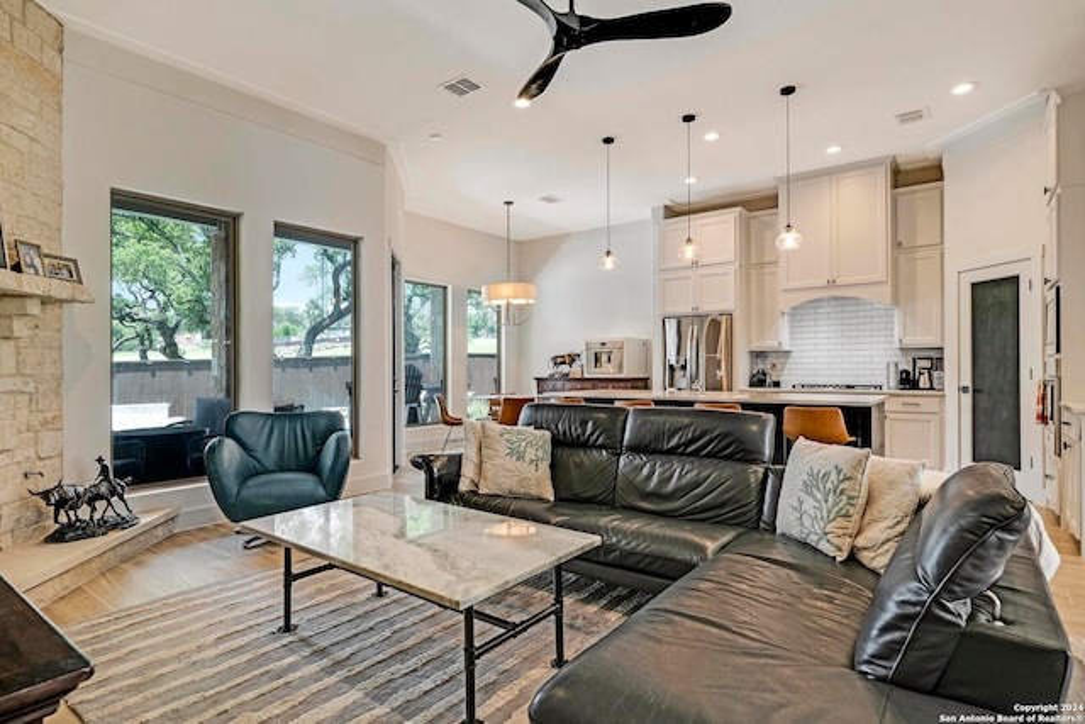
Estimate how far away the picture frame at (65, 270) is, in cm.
343.2
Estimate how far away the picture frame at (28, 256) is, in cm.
318.4
